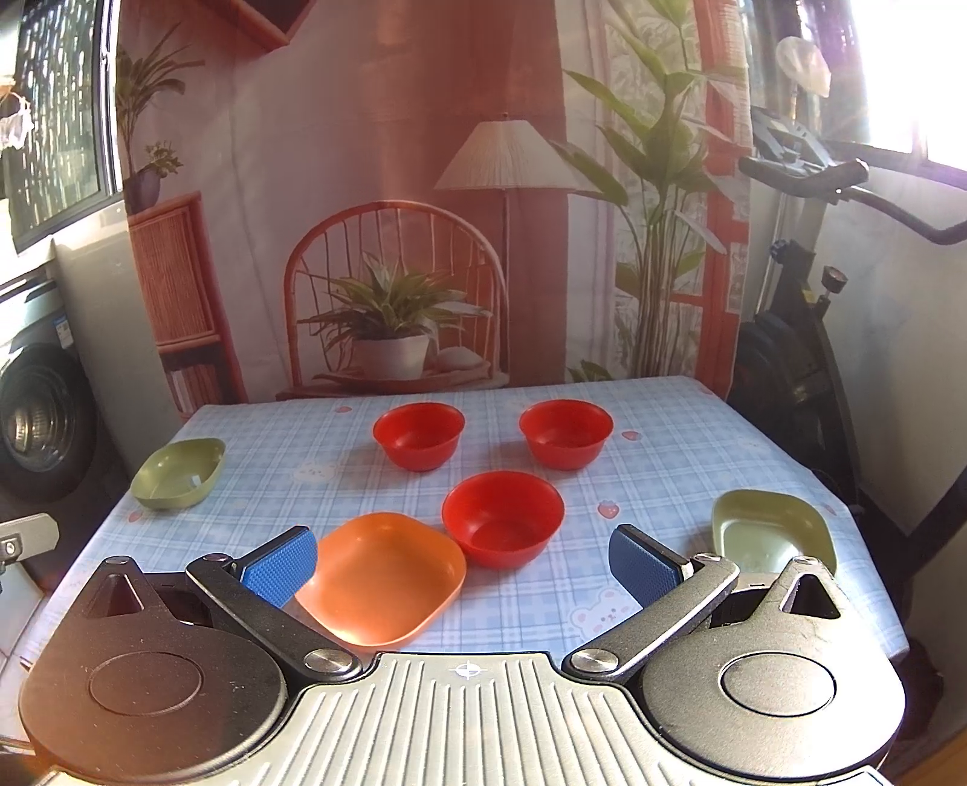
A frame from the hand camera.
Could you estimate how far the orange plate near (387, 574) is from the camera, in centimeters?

42.4 centimeters

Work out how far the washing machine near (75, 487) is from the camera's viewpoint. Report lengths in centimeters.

107.5 centimeters

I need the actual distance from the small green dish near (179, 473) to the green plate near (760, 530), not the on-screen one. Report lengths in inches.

30.9 inches

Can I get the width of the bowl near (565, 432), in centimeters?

11.1 centimeters

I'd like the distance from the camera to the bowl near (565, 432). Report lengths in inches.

23.7 inches

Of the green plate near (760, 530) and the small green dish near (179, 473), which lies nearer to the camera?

The green plate

